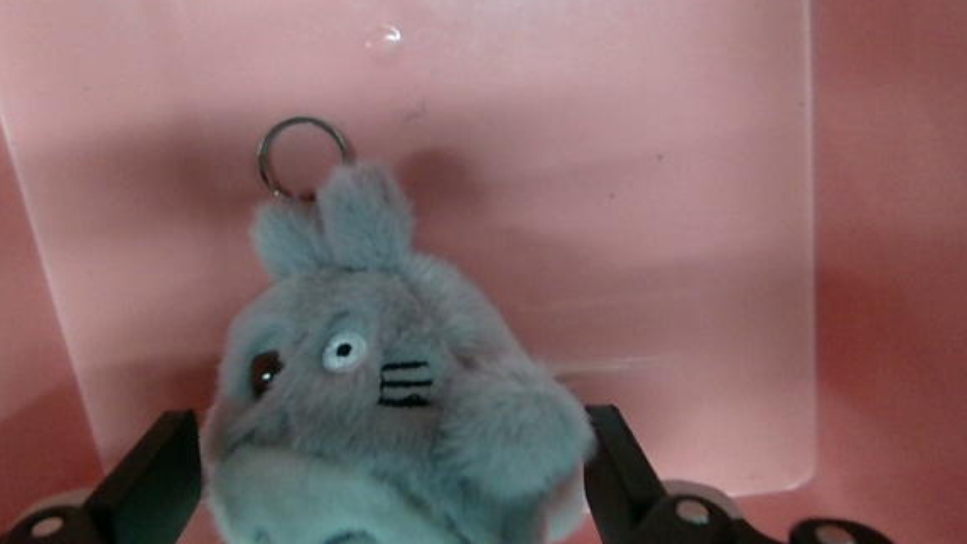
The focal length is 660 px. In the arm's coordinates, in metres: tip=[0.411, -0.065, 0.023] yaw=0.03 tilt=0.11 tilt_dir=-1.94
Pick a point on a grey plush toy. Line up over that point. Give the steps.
Grey plush toy: at (390, 441)
Spot straight below the gripper: (391, 419)
Offset right in the picture: about 0.004 m
Offset up in the picture: about 0.017 m, after correcting for the viewing angle (in raw pixels, the point is below the landing spot)
Picture right, in the arm's axes = (cos(yaw), sin(yaw)) = (cos(0.03), sin(0.03)) = (1.000, 0.030)
Picture up, in the arm's axes = (-sin(yaw), cos(yaw)) = (-0.030, 1.000)
Move = offset right * picture right + offset up * picture up = 0.004 * (1.000, 0.030) + 0.017 * (-0.030, 1.000) = (0.003, 0.017) m
Goal = tip + move = (0.411, -0.065) + (0.003, 0.017) = (0.414, -0.048) m
Length of the move = sqrt(0.003^2 + 0.017^2) = 0.017 m
Lined up before moving (within 0.02 m)? 0.017 < 0.02, so yes
